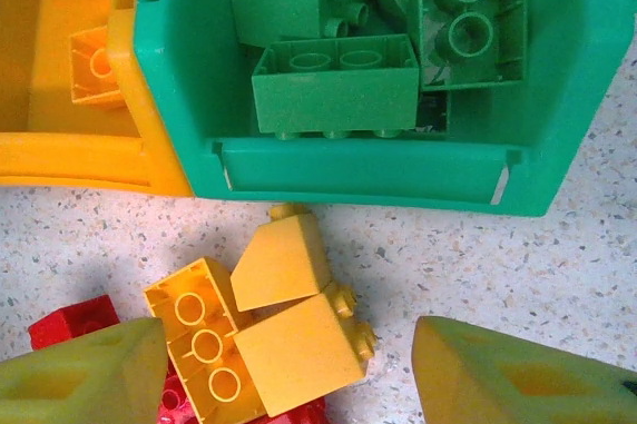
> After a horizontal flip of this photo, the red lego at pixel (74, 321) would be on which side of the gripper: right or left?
Right
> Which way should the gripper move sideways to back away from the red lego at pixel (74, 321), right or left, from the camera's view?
Right
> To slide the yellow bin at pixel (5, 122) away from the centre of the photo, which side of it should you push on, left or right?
Right
